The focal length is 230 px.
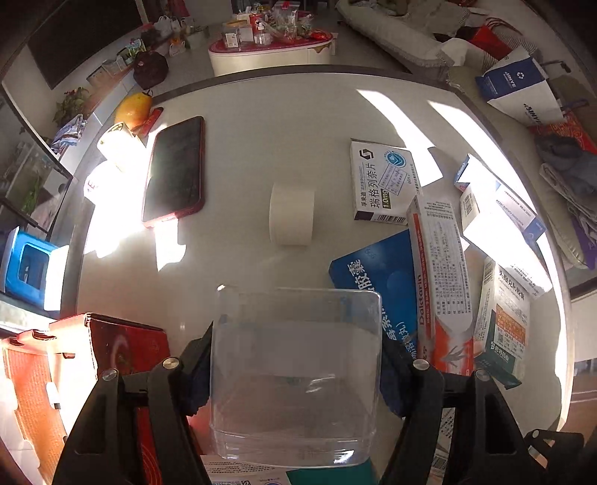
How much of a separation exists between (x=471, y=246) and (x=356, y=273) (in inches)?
5.75

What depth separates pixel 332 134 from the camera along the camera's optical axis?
23.7 cm

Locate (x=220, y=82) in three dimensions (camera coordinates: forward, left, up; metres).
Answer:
(0.301, 0.132, 0.310)

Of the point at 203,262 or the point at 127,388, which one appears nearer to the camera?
the point at 127,388

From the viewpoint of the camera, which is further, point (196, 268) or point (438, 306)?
point (196, 268)

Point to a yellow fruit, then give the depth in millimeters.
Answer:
(134, 108), 230 millimeters

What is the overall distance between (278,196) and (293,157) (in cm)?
9.8

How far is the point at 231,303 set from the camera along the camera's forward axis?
0.09 m

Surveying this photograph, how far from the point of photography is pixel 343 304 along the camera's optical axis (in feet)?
0.30

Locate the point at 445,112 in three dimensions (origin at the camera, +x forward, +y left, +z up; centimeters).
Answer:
(27.0, -25.9, 25.0)

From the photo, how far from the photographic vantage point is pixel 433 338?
0.363 ft

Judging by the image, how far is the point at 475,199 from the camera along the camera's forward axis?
0.16m

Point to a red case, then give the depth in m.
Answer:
[175,172], 0.213 m

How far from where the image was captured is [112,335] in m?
0.10

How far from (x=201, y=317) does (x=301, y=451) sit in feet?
0.43

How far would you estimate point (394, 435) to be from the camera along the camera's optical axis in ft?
0.43

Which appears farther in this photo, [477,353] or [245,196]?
[245,196]

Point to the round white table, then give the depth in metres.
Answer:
[261,112], 0.257 metres

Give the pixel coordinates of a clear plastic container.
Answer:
(295,410)

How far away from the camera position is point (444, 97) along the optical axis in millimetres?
290

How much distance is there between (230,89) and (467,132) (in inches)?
15.53
